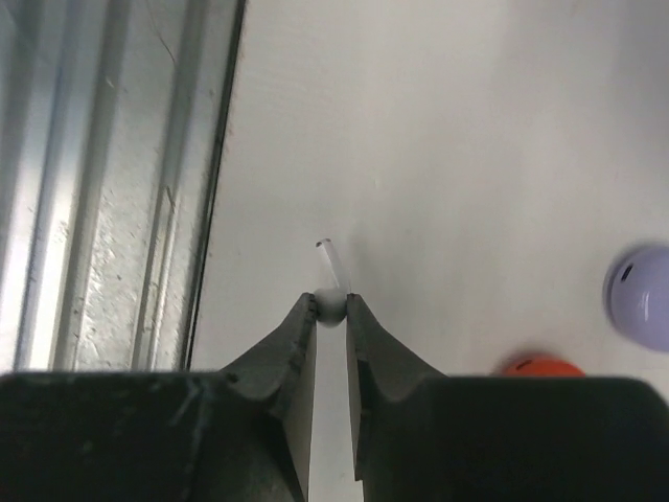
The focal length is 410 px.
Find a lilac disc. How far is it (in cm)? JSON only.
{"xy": [640, 281], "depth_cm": 17.8}
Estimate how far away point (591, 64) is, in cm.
18.6
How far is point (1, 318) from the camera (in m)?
0.155
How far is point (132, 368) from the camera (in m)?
0.163
